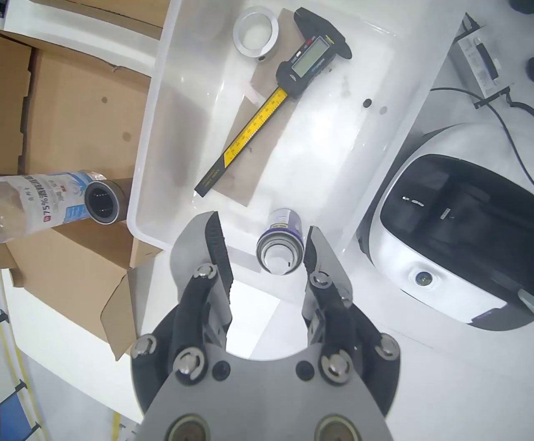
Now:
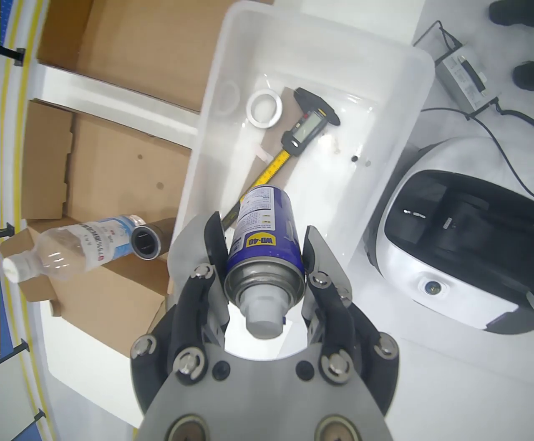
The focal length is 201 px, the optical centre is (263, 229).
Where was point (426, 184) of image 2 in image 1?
[428, 171]
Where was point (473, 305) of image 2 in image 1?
[464, 299]
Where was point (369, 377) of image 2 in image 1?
on the gripper
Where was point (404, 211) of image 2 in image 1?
[403, 198]
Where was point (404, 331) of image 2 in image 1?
[389, 320]
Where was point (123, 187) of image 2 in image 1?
[85, 138]
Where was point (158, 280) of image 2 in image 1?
[119, 251]
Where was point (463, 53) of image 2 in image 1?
[480, 35]
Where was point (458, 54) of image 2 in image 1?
[474, 36]
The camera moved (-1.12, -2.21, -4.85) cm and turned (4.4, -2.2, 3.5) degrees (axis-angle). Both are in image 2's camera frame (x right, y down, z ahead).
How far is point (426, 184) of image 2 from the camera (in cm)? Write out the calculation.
In image 1: (428, 171)
Lens distortion: too large to triangulate
Depth by eye ≈ 67.5 cm
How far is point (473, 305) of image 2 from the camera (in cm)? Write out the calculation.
In image 1: (464, 299)
Lens distortion: too large to triangulate
Depth by eye ≈ 60.7 cm
